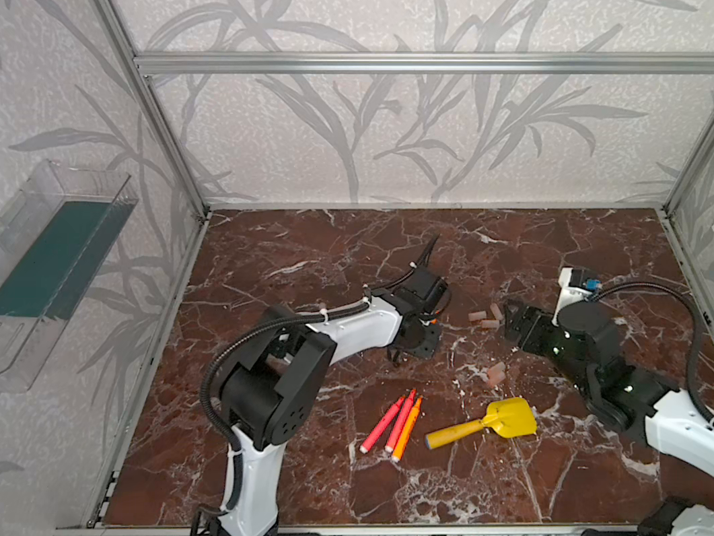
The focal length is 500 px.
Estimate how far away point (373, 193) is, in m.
1.25
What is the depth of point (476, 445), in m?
0.87
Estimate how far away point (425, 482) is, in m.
0.83
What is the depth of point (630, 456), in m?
0.86
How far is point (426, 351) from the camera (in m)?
0.89
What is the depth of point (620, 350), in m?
0.62
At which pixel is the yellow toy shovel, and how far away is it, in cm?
(511, 417), 89.8 cm
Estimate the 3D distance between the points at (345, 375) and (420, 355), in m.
0.17
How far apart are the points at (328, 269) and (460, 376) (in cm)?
38.8
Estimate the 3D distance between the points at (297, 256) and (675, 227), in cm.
94.6
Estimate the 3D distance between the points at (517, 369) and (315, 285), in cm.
46.4
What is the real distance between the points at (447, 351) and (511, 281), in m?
0.23
